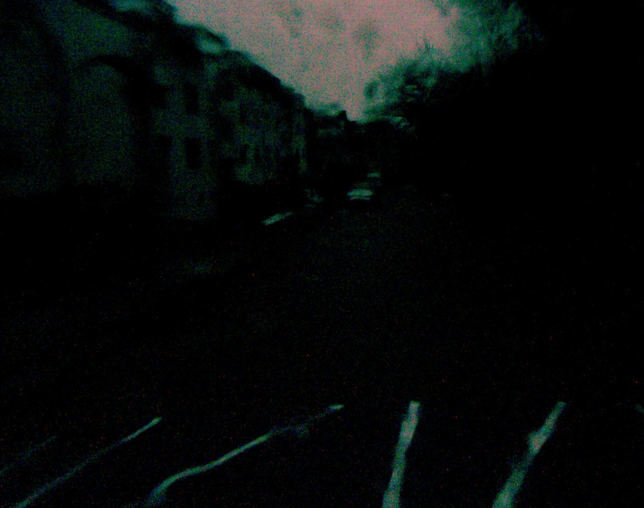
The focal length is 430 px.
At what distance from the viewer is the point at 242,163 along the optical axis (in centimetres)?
2953

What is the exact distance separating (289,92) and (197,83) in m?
19.7

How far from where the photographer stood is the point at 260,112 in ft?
108

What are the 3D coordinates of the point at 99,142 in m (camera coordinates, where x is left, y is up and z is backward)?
(8.89, 4.60, -19.06)

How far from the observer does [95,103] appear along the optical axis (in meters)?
18.8

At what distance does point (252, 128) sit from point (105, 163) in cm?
1336

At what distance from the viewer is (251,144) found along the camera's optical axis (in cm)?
3118

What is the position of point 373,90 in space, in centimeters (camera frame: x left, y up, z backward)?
(-772, 2768, -7098)

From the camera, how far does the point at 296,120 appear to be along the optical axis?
43.5m

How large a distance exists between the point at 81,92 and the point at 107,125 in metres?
1.58

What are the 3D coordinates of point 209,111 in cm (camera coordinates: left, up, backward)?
(624, 776, -2437)

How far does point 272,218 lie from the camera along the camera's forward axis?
58.5 feet

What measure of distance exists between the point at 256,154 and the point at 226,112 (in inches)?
220

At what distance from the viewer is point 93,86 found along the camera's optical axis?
732 inches

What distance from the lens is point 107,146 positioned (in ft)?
62.5

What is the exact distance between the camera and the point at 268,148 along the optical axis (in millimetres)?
34798
